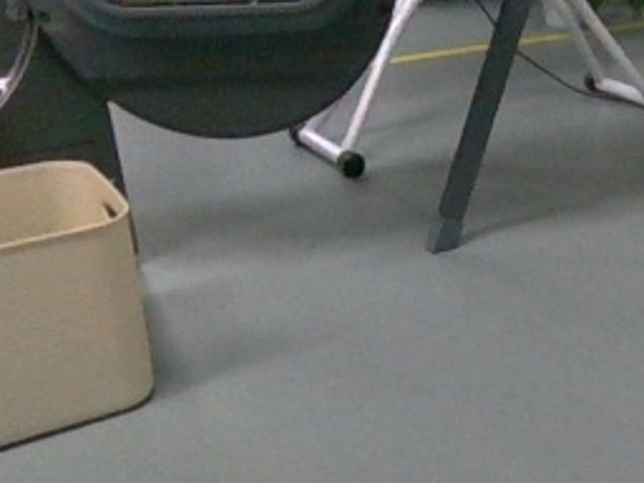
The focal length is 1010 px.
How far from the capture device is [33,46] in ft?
4.566

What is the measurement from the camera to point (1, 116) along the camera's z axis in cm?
139.6

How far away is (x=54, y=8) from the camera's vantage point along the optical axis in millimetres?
1337

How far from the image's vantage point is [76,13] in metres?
1.336
